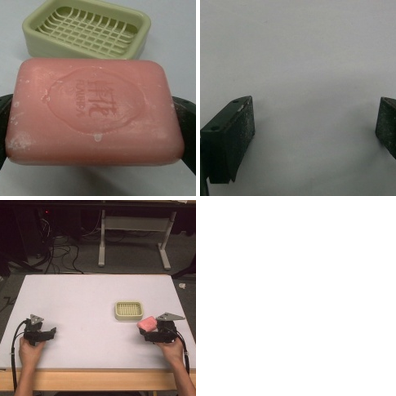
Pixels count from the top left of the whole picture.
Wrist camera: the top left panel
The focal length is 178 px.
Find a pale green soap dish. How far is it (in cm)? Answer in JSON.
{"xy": [89, 28], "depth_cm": 20.6}
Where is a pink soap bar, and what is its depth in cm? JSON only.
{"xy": [93, 111], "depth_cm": 7.4}
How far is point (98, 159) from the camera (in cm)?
6.9
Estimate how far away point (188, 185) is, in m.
0.127
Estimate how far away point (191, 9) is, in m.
0.238
